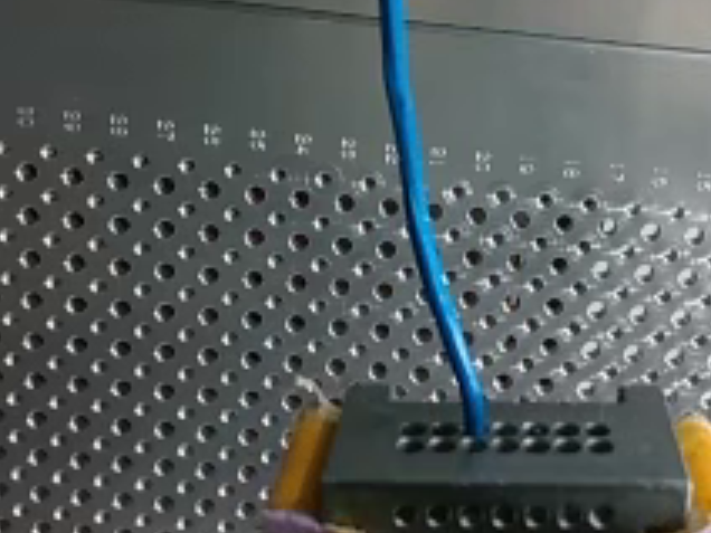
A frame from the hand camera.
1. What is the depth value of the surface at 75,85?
18.1 in
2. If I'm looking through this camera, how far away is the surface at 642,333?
18.1 in
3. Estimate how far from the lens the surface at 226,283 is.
18.8 in
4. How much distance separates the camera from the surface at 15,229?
18.9 in
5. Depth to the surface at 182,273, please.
18.8 in
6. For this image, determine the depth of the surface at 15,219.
18.9 in
